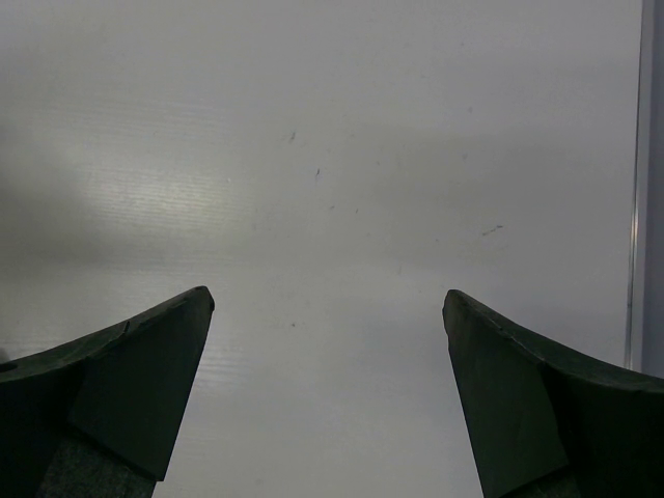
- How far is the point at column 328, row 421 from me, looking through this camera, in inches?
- It's 13.0 in away.
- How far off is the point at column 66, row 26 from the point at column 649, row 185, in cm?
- It comes to 50.1 cm.
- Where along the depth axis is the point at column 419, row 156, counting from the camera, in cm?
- 33.6 cm.
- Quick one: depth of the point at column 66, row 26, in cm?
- Close to 32.4 cm.
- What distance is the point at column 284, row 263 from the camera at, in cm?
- It's about 33.0 cm away.
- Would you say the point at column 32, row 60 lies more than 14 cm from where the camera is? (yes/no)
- yes
